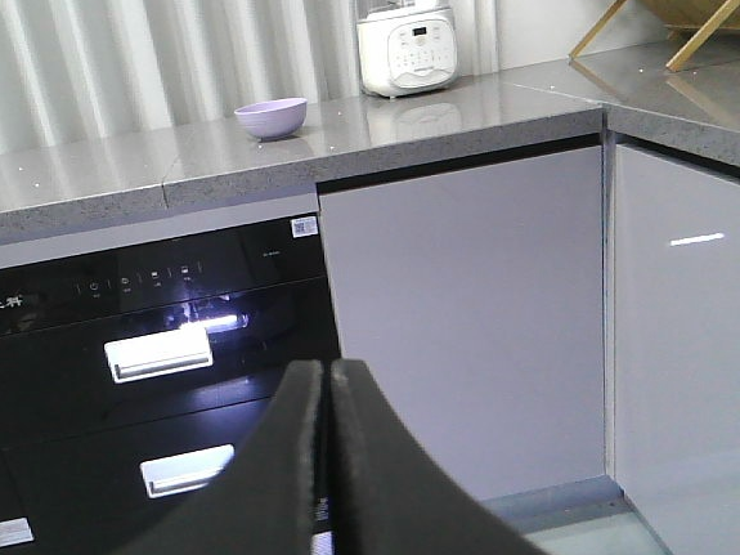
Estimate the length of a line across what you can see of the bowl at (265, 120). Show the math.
Actual size ≈ 11.4 cm
Edges: (241, 124), (305, 115)
Size in pixels = √((305 - 241)² + (124 - 115)²) = 65 px
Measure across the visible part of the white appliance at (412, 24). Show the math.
Actual size ≈ 21.0 cm
Edges: (357, 29), (453, 22)
Size in pixels = √((453 - 357)² + (29 - 22)²) = 96 px
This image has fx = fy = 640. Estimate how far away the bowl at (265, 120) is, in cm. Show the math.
Distance from the camera = focal length · actual size / size in pixels = 640 · 11.4 / 65 = 112.2 cm
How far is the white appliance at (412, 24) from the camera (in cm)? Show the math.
Distance from the camera = focal length · actual size / size in pixels = 640 · 21.0 / 96 = 140.0 cm
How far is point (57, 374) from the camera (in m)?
1.067
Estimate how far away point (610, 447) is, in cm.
122.7
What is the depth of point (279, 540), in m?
0.065
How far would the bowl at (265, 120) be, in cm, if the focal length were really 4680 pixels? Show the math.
Distance from the camera = focal length · actual size / size in pixels = 4680 · 11.4 / 65 = 820.8 cm
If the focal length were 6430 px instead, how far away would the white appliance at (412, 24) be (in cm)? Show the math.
Distance from the camera = focal length · actual size / size in pixels = 6430 · 21.0 / 96 = 1406.6 cm
